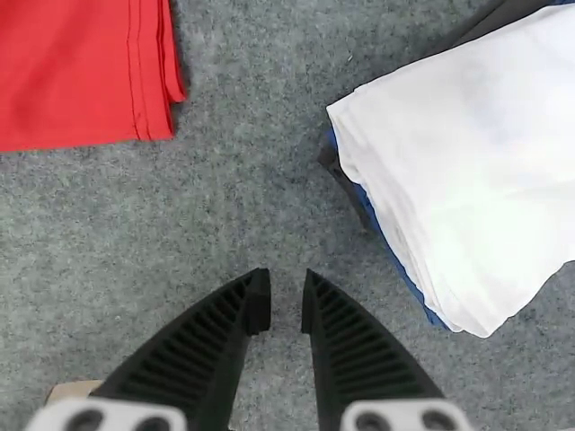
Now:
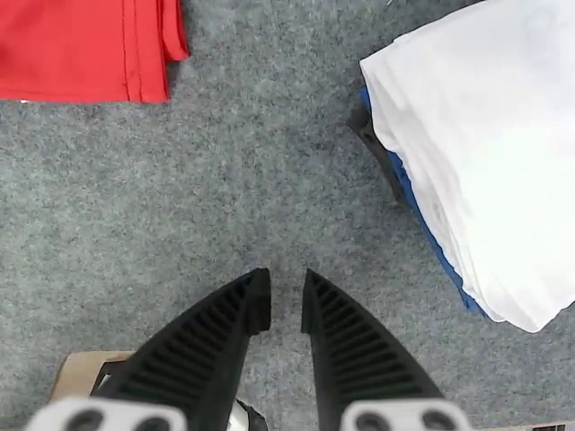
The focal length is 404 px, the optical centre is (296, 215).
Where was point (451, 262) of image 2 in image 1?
[413, 280]
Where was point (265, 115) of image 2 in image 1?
[245, 154]
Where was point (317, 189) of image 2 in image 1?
[293, 220]
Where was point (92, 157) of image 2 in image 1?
[85, 193]
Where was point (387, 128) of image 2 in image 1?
[352, 164]
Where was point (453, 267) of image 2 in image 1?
[415, 284]
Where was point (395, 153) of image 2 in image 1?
[360, 185]
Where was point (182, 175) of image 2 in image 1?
[170, 208]
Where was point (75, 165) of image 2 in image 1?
[69, 201]
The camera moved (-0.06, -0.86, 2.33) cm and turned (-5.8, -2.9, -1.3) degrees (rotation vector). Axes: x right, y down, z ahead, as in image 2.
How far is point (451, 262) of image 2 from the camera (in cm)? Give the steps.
Match in image 1: (413, 280)
Lens distortion: small
Without the rotation = (413, 280) rotated by (5.8, 2.9, 1.3) degrees = (433, 242)
Disparity in y = 242 − 262 = -20 px
Pixels from centre = 242 − 215 = 27 px
Depth = (focal length × move down − pixels from centre × move ahead) / disparity = (404 × (-0.86) − 27 × 2.33) / (-20) = (-347.44 − 62.91) / (-20) = -410.35 / (-20) = 20.5 cm
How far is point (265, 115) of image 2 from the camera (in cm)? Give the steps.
Match in image 1: (245, 154)
Lens distortion: small
Without the rotation = (245, 154) rotated by (5.8, 2.9, 1.3) degrees = (267, 111)
Disparity in y = 111 − 115 = -4 px, too small to triangulate
Estimated depth ≈ 22.2 cm
